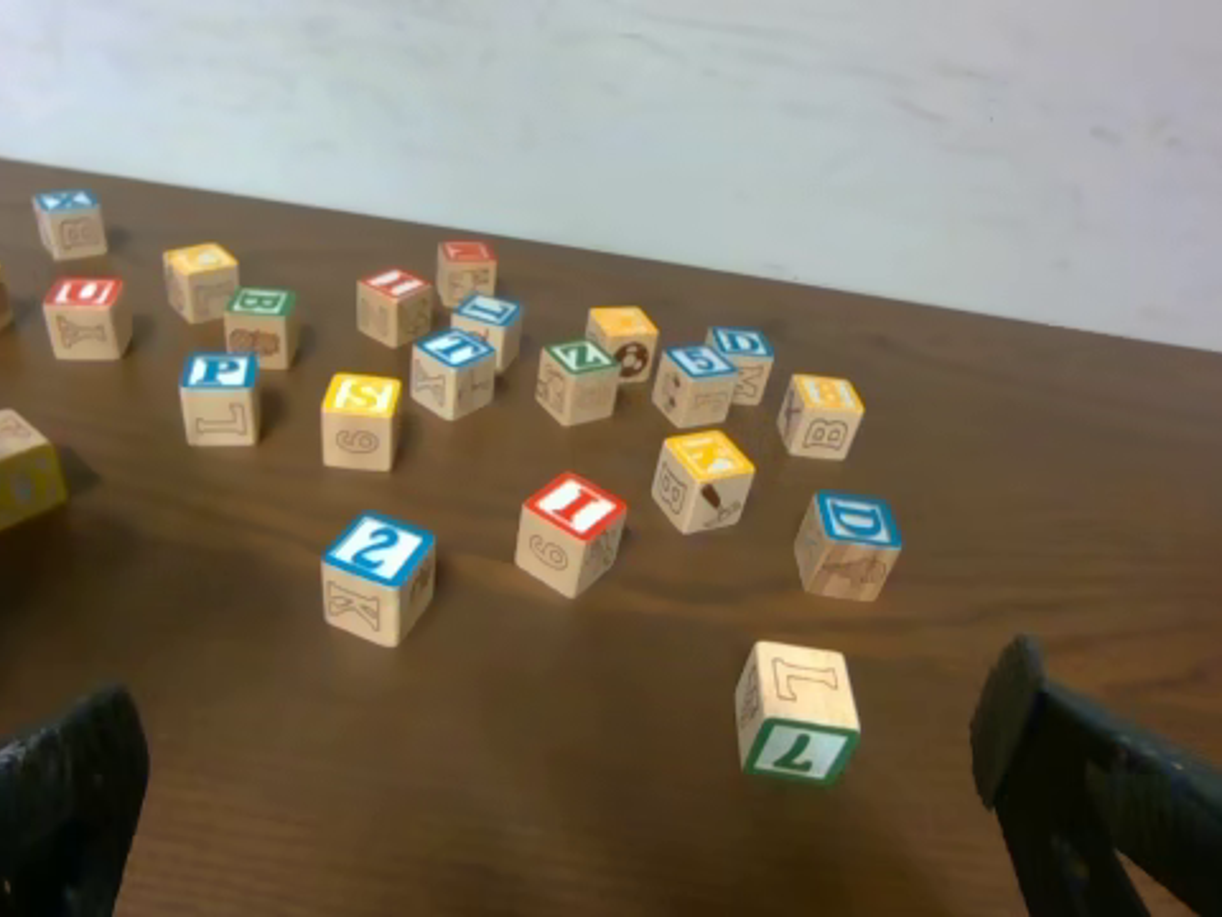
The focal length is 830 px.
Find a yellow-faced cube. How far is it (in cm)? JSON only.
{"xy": [365, 396], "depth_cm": 35.4}
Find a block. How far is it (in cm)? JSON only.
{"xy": [383, 556], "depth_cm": 28.0}
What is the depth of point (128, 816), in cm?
9.0
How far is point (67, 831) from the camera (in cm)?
7.9
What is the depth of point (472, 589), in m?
0.315
